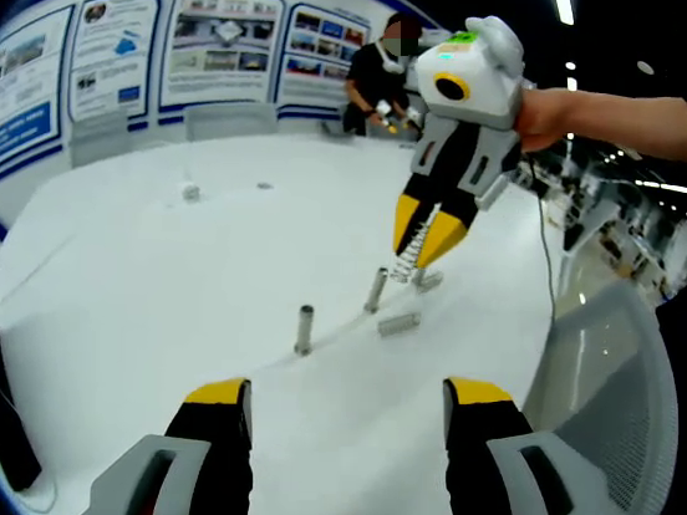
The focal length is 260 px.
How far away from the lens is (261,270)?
32.5 centimetres

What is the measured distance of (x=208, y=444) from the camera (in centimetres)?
5.1

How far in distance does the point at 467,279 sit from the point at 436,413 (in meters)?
0.25

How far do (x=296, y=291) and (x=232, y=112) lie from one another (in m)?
0.98

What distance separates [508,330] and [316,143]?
988mm

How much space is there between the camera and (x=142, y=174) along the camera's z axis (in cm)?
52.6

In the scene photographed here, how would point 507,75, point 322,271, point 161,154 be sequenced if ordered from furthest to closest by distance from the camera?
point 161,154
point 322,271
point 507,75

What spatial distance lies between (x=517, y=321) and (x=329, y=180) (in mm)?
526

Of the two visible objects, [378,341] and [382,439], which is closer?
[382,439]

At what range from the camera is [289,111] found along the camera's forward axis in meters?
2.17

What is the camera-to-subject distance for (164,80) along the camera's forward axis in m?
1.27

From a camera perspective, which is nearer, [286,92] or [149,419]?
[149,419]

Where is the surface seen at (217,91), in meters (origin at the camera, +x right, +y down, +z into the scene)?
(-1.005, -1.327, 1.626)

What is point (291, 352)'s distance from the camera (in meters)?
0.24

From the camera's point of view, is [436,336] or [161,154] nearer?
[436,336]

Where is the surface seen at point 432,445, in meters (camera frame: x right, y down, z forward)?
(0.077, 0.162, 0.176)

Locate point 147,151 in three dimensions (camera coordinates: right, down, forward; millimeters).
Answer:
(-713, -389, 709)

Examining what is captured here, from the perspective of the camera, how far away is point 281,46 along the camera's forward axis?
1.70 metres

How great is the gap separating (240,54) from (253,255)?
2.14m

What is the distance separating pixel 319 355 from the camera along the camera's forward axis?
0.24m

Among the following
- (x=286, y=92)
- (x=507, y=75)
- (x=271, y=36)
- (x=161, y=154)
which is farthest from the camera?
(x=286, y=92)

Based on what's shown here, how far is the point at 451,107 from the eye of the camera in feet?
0.55

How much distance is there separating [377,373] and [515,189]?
152.6cm
